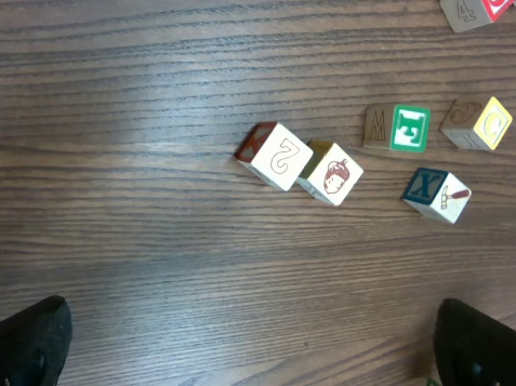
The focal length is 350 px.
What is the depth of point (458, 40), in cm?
27.1
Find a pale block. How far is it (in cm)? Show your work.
Pixel: (331, 173)
Opposite edges: (311, 160), (350, 189)
Apparent span = √((350 − 311)² + (189 − 160)²) = 49 px
Physical span ≈ 3.2 cm
Distance from the camera = focal length × physical span / apparent span = 350 × 3.2 / 49 = 22.9 cm
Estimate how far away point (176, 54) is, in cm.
20.6
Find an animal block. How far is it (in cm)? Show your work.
Pixel: (274, 154)
Opposite edges: (251, 136), (299, 172)
Apparent span = √((299 − 251)² + (172 − 136)²) = 60 px
Physical span ≈ 3.7 cm
Distance from the camera = focal length × physical span / apparent span = 350 × 3.7 / 60 = 21.6 cm
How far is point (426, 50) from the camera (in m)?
0.264
